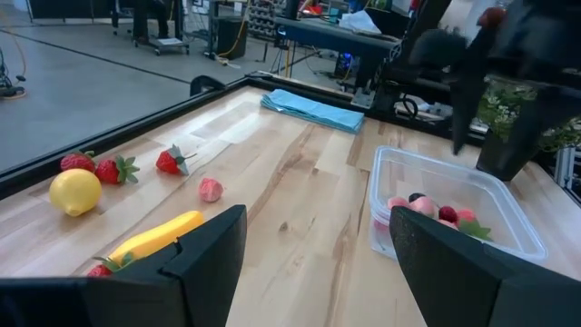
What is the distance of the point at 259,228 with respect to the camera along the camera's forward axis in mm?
337

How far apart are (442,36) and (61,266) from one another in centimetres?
40.6

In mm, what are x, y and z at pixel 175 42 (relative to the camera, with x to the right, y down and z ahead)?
(-1512, -1599, 3759)

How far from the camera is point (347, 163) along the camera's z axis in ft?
1.67

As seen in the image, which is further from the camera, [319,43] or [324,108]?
[319,43]

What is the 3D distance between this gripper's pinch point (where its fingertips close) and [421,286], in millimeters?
40

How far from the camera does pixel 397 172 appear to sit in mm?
483

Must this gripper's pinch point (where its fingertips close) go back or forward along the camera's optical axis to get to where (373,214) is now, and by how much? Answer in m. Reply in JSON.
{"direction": "forward", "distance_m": 0.208}

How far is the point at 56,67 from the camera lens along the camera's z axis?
109.88 inches

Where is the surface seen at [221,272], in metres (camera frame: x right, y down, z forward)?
(-0.019, 0.028, 0.078)

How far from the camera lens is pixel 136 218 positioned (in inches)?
12.59

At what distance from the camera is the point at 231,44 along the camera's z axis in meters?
3.87

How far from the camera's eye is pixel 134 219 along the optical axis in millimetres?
318

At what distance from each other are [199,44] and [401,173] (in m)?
4.37

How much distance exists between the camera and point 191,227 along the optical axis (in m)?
0.29

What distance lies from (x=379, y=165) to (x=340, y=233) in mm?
105

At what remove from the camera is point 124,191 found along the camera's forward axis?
35.4 centimetres

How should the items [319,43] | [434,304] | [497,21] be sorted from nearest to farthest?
1. [434,304]
2. [497,21]
3. [319,43]

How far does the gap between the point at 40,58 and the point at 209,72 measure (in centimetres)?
164.8

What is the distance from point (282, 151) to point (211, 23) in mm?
3691

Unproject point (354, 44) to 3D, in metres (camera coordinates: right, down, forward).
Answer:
(0.211, -0.417, 1.006)

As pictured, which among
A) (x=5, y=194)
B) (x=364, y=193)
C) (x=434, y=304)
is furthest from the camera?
(x=364, y=193)

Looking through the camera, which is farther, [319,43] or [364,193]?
[319,43]

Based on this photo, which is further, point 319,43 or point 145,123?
point 319,43

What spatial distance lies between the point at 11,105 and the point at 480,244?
2915 mm

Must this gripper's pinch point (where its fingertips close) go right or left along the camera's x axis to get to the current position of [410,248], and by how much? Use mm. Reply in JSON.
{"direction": "right", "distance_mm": 27}

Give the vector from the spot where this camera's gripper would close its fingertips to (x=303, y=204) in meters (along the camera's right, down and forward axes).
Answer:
(0.004, 0.031, 0.278)
